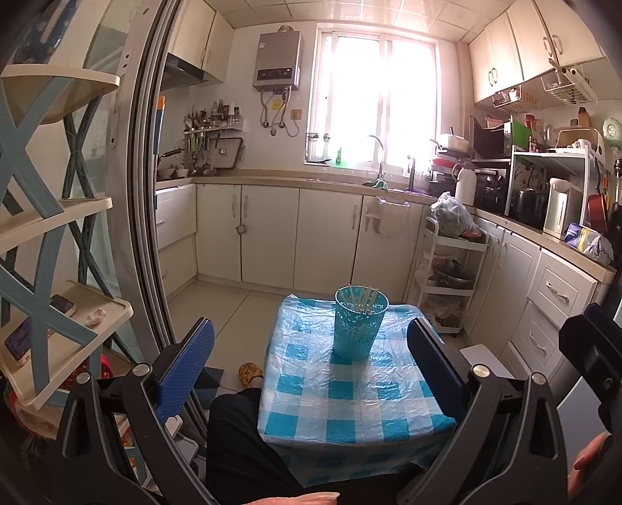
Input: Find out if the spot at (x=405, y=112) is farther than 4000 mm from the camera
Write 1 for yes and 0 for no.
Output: 0
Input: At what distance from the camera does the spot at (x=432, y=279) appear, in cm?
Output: 119.2 cm
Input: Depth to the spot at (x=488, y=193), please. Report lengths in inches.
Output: 50.2 in
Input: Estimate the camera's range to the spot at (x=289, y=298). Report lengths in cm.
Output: 80.8 cm
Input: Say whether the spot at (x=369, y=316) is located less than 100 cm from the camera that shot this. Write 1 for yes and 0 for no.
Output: 1
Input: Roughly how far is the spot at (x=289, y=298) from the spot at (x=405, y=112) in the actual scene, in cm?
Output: 179.5 cm
